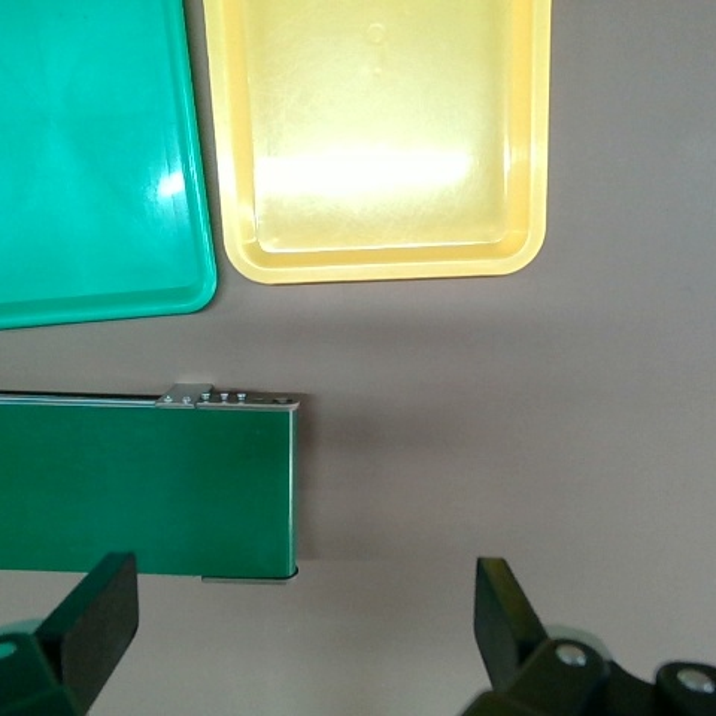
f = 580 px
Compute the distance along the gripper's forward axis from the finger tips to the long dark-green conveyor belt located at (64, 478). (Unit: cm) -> around 30 centimeters
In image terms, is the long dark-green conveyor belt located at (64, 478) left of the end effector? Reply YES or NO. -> YES
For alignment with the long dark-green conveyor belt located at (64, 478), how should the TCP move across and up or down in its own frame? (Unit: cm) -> 22 centimeters left, then 7 centimeters down
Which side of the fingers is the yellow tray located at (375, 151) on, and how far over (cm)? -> 4 centimeters right
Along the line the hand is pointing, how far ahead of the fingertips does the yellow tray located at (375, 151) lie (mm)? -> around 347 millimeters
